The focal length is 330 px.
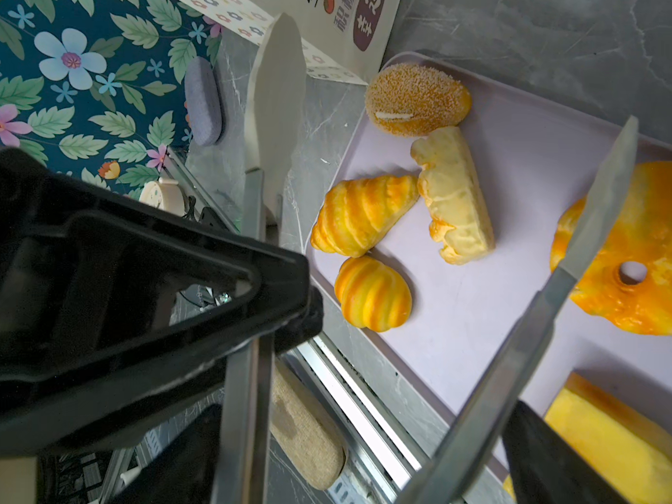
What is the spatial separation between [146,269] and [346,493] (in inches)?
15.04

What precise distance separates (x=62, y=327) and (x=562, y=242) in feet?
0.885

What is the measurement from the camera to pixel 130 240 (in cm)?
9.9

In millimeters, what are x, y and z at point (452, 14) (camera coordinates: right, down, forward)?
(117, -223, 306)

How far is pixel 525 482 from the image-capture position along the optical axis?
3.17 inches

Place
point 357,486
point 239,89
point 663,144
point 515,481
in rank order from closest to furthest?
point 515,481 → point 663,144 → point 357,486 → point 239,89

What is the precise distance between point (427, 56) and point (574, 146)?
0.161 m

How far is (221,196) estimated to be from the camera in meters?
0.585

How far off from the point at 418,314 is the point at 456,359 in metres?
0.052

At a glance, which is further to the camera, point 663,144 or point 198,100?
point 198,100

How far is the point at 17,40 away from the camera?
0.520 meters

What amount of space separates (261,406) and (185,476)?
0.84 inches

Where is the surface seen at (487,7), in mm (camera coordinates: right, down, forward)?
(142, -216, 283)

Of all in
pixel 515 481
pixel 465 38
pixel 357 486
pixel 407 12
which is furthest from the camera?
pixel 357 486

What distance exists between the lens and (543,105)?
9.91 inches

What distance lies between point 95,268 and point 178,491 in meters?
0.060

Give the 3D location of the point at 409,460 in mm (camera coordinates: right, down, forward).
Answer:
(77, 200, 343)

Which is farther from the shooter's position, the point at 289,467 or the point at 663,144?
the point at 289,467

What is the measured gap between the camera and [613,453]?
0.193m

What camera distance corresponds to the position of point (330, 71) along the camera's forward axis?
1.196 ft

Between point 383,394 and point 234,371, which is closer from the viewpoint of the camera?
point 234,371

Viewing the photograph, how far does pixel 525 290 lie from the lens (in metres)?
0.266

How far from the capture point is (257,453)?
0.088 meters
